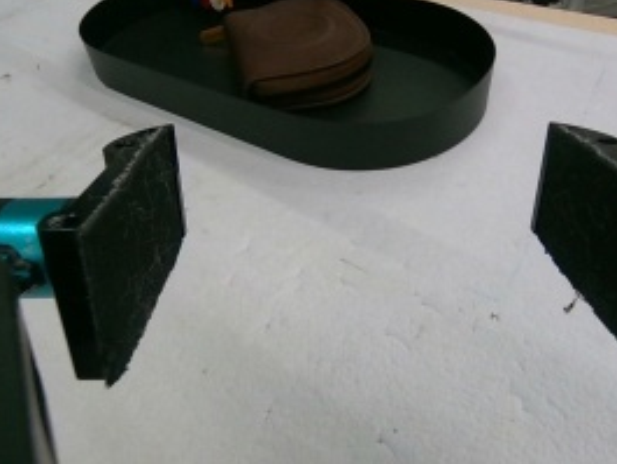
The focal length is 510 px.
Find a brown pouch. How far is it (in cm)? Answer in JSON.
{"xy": [299, 38], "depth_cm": 31.4}
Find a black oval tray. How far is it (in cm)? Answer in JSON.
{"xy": [152, 38], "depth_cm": 39.5}
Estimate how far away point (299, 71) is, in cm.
28.7
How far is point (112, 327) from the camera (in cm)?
7.6
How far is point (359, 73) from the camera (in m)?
0.30
